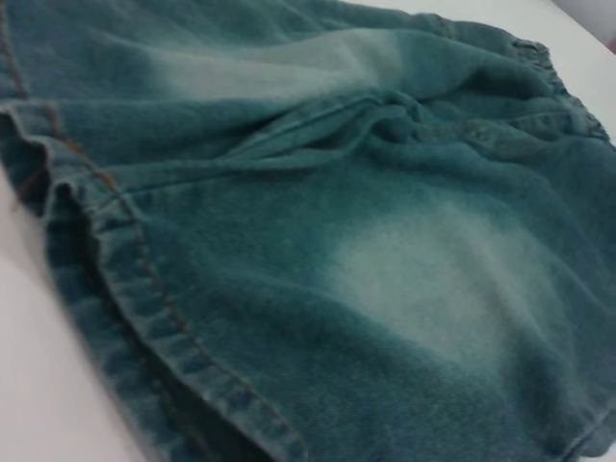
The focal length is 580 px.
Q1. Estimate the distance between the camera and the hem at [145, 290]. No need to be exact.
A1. The photo places the hem at [145, 290] at a depth of 21 cm.

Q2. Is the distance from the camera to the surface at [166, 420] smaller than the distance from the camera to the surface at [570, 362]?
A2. yes

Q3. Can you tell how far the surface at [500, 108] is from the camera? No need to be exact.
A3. The estimated depth of the surface at [500, 108] from the camera is 46 cm.

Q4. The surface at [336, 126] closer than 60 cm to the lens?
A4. yes

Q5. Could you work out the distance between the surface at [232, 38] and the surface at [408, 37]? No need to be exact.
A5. The surface at [232, 38] and the surface at [408, 37] sit about 12 cm from each other.

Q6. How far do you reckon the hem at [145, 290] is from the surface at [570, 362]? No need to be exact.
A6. As the crow flies, the hem at [145, 290] to the surface at [570, 362] is 22 cm.

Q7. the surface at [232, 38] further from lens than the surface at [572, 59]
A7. no

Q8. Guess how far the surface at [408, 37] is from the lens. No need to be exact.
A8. From the lens, the surface at [408, 37] is about 41 cm away.

